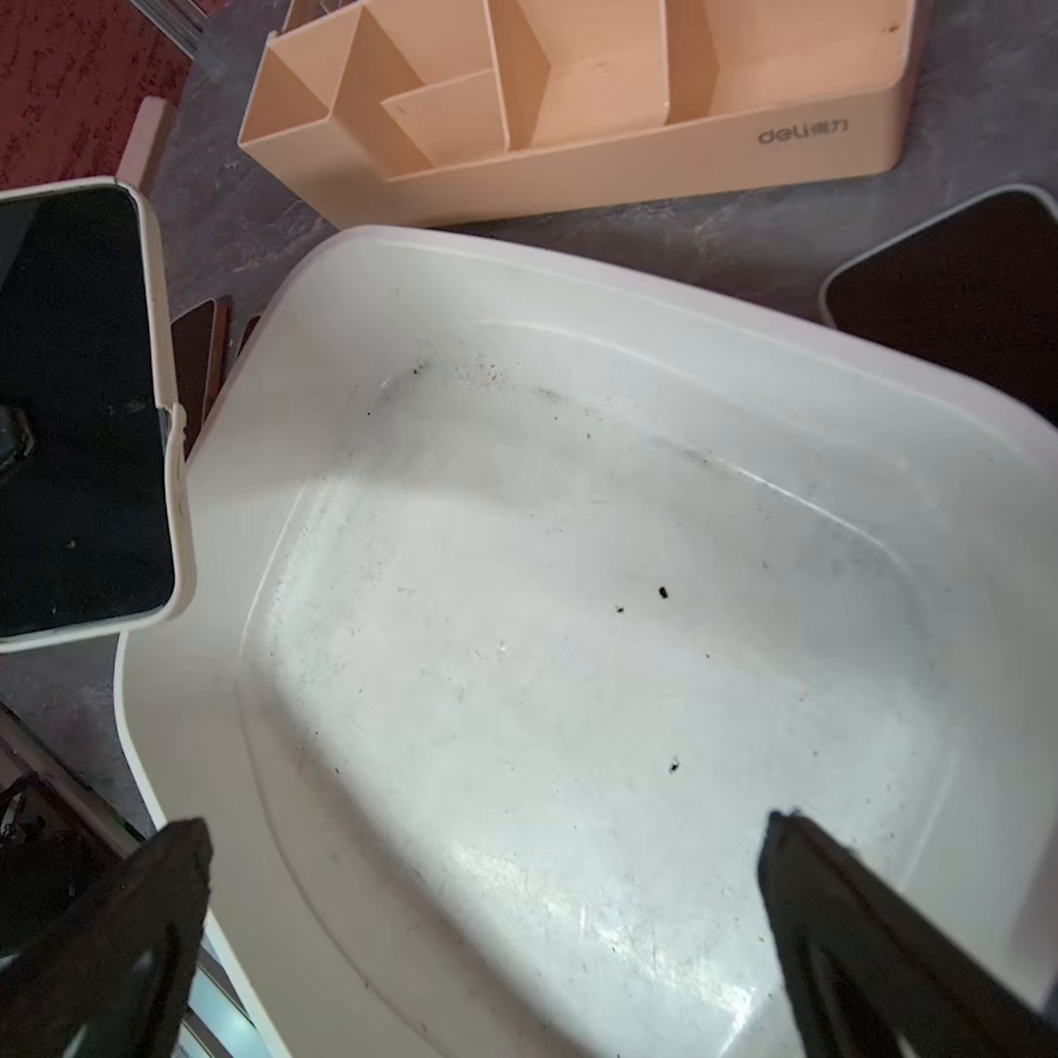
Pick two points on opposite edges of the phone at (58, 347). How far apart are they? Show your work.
Physical span ≈ 15.0 cm
Edges: (46, 186), (81, 637)
Apparent span = √((81 - 46)² + (637 - 186)²) = 452 px
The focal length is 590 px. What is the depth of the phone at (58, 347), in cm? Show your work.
Depth = focal length · physical span / apparent span = 590 · 15.0 / 452 = 19.6 cm
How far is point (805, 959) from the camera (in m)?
0.084
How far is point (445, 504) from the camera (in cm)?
32.2
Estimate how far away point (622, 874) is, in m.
0.235
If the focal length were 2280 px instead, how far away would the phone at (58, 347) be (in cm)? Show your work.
Depth = focal length · physical span / apparent span = 2280 · 15.0 / 452 = 75.7 cm
